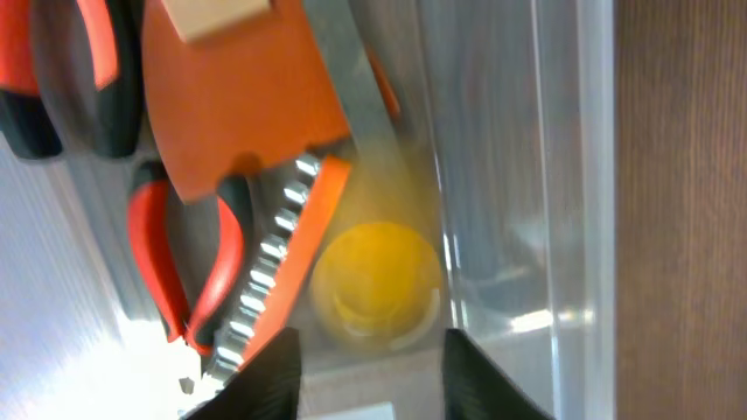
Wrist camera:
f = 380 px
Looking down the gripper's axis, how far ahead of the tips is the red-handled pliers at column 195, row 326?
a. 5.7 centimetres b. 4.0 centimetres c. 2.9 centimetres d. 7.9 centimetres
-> a
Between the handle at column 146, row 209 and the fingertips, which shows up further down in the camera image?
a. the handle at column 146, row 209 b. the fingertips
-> b
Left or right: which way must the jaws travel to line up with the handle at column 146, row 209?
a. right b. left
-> b
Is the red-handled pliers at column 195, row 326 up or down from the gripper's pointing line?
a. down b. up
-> a
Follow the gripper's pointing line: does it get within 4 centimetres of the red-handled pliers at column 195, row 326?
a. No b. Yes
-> a
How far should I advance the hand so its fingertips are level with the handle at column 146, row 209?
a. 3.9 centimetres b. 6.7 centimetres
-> b
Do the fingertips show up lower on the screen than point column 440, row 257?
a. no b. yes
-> b
